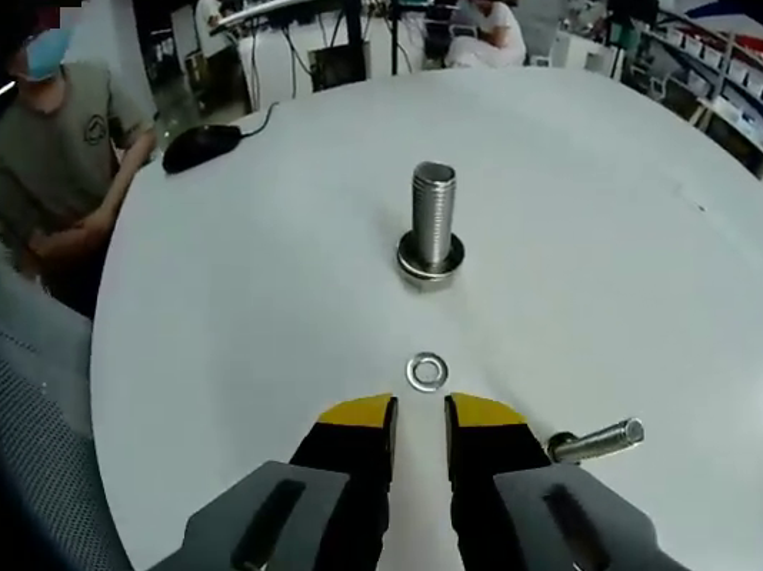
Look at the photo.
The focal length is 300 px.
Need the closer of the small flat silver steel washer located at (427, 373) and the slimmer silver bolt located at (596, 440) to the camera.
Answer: The slimmer silver bolt sits closer.
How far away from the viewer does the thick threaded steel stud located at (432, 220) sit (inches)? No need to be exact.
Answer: About 5 in.
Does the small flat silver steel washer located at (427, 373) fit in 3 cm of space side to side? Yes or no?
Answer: Yes
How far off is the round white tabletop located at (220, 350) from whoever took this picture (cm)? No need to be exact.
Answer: It's roughly 14 cm from the lens.
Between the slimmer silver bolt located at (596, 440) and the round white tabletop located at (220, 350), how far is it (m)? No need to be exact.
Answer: It's about 0.18 m.
